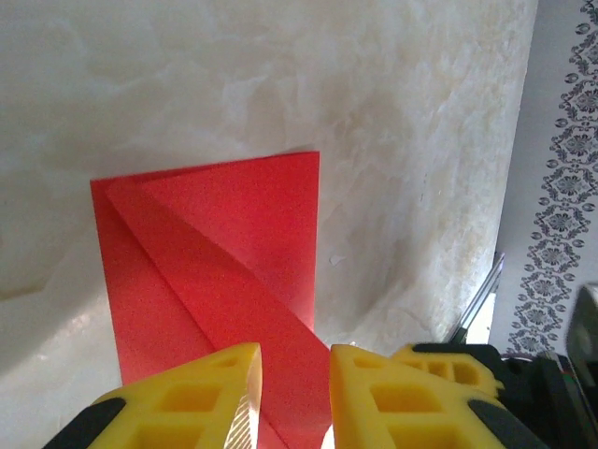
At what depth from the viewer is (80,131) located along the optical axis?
0.088 meters

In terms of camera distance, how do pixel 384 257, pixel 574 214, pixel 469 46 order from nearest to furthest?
pixel 384 257 → pixel 469 46 → pixel 574 214

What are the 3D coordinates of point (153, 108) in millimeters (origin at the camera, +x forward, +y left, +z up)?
(101, 38, 33)

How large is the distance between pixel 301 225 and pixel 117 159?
0.283 feet

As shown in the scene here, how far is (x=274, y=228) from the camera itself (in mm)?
151

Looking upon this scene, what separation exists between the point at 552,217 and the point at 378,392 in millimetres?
636

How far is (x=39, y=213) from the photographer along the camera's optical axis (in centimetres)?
8.5

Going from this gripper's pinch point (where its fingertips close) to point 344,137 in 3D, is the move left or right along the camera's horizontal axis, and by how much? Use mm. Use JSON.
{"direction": "right", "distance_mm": 24}

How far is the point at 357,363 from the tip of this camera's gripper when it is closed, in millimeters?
20

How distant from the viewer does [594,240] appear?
0.549 metres

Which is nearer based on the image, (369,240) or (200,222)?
(200,222)

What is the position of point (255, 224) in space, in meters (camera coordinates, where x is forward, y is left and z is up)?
(0.142, 0.014, 0.001)

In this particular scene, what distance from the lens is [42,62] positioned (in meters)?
0.079

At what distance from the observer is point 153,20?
9.6cm

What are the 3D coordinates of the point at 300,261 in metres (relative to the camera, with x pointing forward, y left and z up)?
(0.170, -0.003, -0.016)

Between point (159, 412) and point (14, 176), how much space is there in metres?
0.061

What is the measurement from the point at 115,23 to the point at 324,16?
0.291 ft

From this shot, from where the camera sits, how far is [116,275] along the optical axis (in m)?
0.103

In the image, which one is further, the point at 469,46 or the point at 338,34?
the point at 469,46

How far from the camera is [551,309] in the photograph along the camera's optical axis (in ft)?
2.033

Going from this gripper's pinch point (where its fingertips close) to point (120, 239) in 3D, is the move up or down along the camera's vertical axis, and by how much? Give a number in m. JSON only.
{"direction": "up", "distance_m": 0.031}

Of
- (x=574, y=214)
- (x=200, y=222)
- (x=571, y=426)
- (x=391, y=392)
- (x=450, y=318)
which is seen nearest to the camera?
(x=391, y=392)

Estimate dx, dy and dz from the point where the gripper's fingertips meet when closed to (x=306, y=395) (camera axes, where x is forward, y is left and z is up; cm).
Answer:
(2.1, -0.3, -1.8)

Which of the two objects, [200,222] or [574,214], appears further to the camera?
[574,214]

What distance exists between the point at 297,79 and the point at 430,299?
27.6 centimetres

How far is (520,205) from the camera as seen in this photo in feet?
1.933
